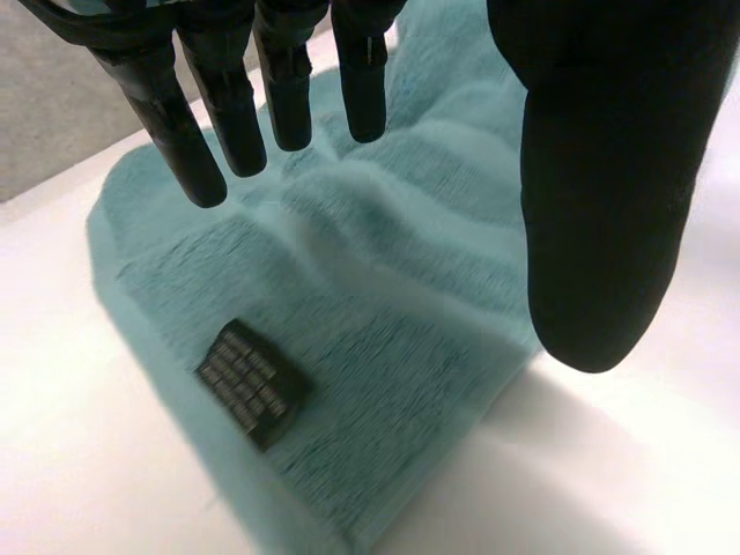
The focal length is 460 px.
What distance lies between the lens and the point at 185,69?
0.667m

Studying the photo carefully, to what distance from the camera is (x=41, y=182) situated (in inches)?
23.96

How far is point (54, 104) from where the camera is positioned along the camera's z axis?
59.3 centimetres

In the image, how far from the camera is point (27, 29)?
1.818 feet

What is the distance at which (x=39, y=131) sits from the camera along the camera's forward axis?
59.3 cm

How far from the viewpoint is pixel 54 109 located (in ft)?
1.950
